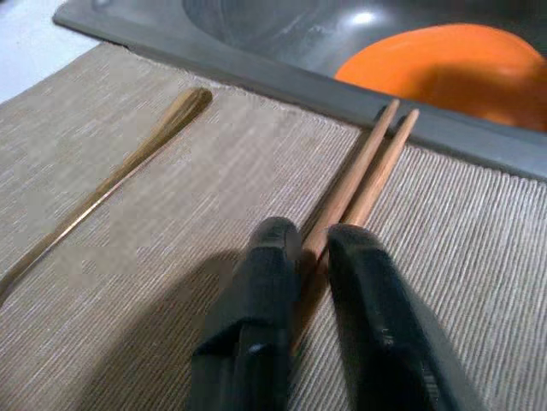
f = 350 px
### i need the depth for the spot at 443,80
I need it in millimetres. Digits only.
339

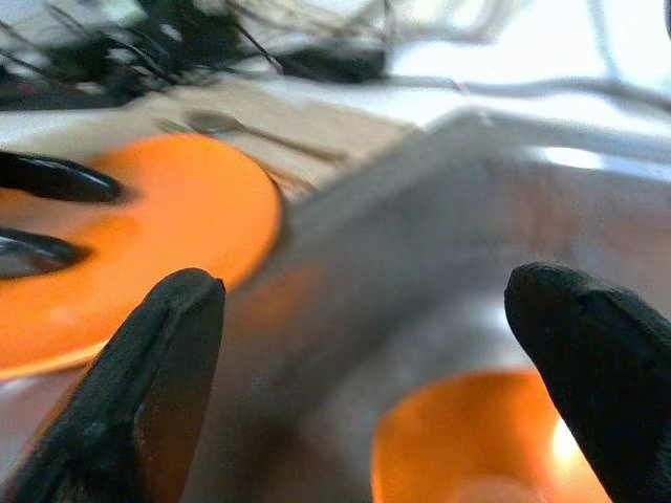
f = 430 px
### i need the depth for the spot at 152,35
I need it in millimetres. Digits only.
603

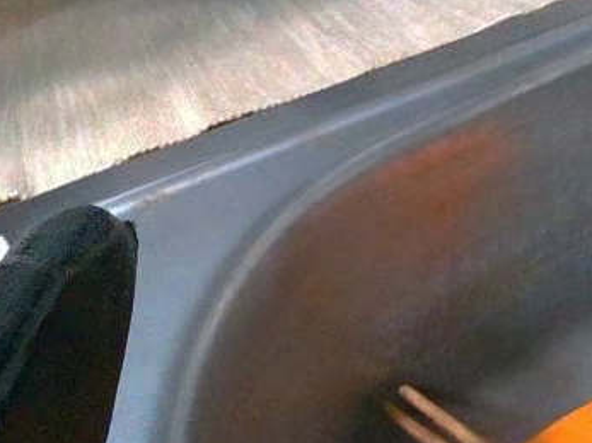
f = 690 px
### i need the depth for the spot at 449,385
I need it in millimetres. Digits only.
263

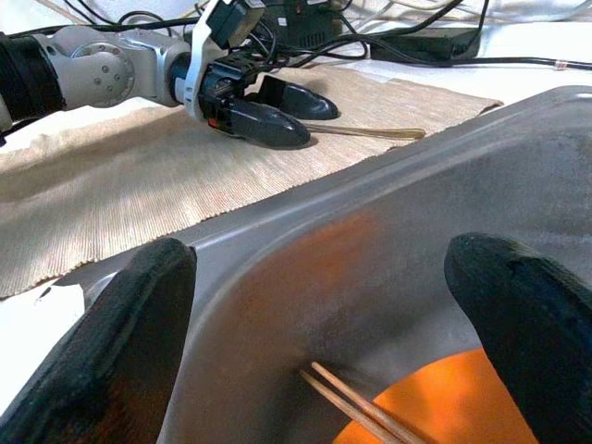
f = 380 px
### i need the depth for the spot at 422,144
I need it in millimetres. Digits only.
272

